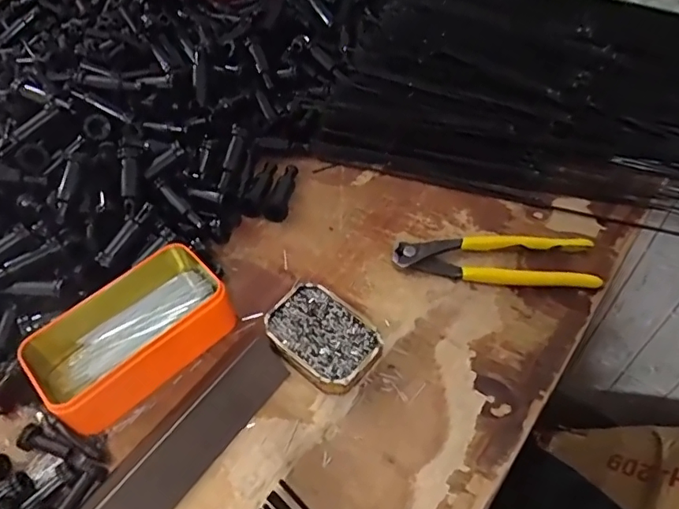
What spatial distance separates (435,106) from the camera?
530 millimetres

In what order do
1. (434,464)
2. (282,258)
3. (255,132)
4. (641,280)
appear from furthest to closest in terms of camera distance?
(641,280)
(255,132)
(282,258)
(434,464)

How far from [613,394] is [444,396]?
77.0cm

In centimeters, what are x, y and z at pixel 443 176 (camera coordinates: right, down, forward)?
(10.0, -7.5, 51.7)

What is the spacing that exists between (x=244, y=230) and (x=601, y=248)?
12.48 inches

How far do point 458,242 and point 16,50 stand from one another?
0.586m

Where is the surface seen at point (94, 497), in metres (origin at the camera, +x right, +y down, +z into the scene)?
(-0.164, 0.163, 0.360)

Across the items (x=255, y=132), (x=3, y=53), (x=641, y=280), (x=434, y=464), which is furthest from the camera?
(x=641, y=280)

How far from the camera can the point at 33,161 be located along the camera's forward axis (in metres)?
0.474

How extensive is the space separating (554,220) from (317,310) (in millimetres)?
229

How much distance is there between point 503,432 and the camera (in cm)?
37.6

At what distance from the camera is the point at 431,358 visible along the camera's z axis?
16.26 inches

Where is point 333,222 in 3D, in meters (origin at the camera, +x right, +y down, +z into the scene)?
(-0.006, -0.030, 0.501)

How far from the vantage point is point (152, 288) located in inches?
17.51

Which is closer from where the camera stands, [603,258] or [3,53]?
[603,258]

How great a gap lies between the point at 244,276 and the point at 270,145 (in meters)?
0.153

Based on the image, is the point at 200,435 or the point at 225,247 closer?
the point at 200,435

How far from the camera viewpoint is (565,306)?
1.414 feet

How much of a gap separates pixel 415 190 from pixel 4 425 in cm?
39.2

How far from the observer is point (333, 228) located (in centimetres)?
49.9

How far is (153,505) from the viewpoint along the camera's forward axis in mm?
357

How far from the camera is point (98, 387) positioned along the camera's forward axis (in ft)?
1.258

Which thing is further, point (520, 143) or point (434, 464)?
point (520, 143)
